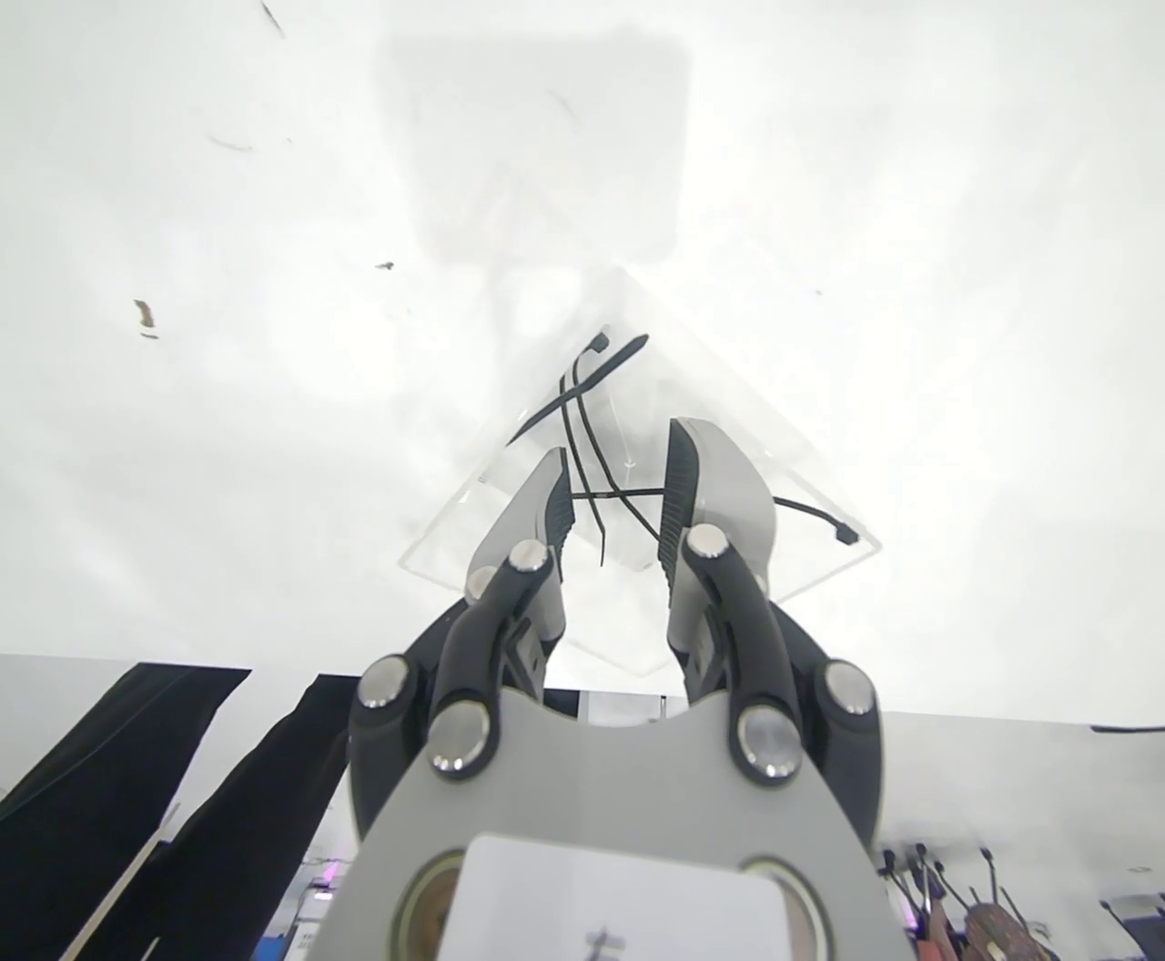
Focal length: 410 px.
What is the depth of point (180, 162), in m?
0.096
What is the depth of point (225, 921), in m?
0.508
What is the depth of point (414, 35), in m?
0.083
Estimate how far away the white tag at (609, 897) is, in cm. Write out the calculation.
True span ≈ 3.5 cm
Opposite edges: (454, 897), (783, 897)
Span in the image = 783 - 454 = 329 px
Distance from the camera = focal length * true span / span in the image = 410 * 3.5 / 329 = 4.4 cm
